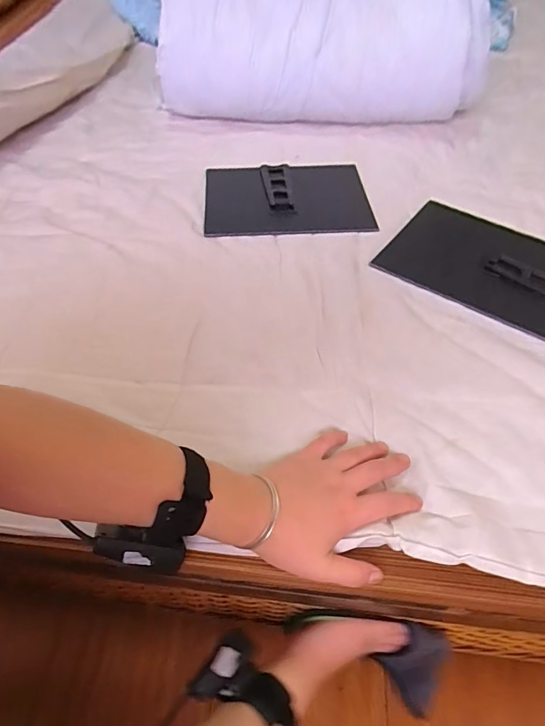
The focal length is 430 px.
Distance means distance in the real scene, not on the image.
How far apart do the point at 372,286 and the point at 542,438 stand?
259 mm

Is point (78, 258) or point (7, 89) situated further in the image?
point (7, 89)

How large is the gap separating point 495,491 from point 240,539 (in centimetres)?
23.3

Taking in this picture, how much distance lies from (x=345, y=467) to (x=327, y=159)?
626 millimetres

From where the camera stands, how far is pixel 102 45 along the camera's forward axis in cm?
104.3

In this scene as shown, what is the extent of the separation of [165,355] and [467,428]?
1.047 feet

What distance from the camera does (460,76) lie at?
0.822 m

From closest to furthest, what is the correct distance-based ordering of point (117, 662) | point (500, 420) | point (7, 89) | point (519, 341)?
point (500, 420) < point (519, 341) < point (117, 662) < point (7, 89)

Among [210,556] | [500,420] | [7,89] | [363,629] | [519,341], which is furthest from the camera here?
[7,89]

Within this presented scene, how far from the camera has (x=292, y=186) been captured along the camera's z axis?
791 millimetres

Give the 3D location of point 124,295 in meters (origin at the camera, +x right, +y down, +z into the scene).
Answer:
(-0.193, -0.081, 0.575)

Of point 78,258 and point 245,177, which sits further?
point 245,177

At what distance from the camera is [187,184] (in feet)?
2.459

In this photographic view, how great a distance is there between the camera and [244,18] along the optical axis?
0.766 metres

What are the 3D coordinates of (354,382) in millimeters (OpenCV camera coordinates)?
(85, 26, 470)

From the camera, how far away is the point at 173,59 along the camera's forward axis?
33.84 inches

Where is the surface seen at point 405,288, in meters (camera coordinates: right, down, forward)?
(0.159, -0.082, 0.574)

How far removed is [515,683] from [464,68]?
953 millimetres

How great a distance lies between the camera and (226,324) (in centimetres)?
52.9

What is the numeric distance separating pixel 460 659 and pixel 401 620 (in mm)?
363

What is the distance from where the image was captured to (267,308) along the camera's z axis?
548mm

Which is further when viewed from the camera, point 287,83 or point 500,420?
point 287,83

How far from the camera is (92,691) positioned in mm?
565
